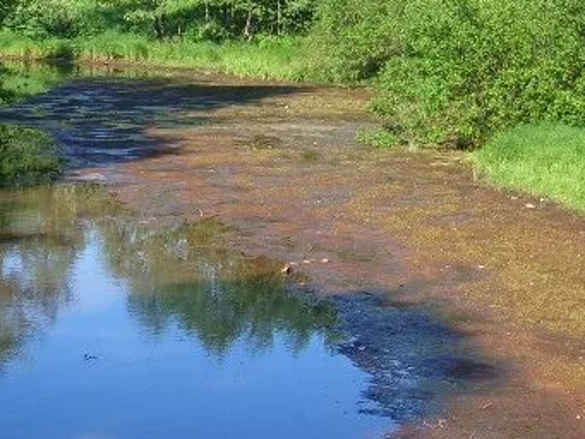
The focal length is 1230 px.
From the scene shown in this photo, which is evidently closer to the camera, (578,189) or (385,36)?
(578,189)

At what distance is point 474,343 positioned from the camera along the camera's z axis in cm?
1284

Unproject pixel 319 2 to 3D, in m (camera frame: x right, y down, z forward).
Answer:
(1.08, -8.43, 47.56)

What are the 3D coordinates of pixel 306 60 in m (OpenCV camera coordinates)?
(0.52, -5.99, 46.32)

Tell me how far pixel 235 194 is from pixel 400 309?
292 inches

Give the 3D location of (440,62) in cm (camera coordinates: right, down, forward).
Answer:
(289, -310, 2441)

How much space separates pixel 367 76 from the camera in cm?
4318

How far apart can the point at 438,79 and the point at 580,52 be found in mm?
2732

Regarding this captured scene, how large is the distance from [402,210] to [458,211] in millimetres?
878

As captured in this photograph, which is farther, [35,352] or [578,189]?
[578,189]

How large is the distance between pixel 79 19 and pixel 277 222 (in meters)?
39.7

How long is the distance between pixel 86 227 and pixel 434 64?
29.4 feet

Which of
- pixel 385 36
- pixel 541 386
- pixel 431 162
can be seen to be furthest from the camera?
pixel 385 36

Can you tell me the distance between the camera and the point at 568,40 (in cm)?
2385

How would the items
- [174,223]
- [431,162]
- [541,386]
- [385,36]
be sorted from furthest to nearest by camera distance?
[385,36] → [431,162] → [174,223] → [541,386]

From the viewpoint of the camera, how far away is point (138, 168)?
2417 centimetres

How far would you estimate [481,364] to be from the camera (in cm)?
1223

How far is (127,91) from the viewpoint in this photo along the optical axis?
135 feet

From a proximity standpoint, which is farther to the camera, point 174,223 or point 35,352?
point 174,223

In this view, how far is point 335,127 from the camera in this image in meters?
31.0

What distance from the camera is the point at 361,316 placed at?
13.9 m

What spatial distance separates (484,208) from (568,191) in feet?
4.74

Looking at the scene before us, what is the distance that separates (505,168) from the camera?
2171cm
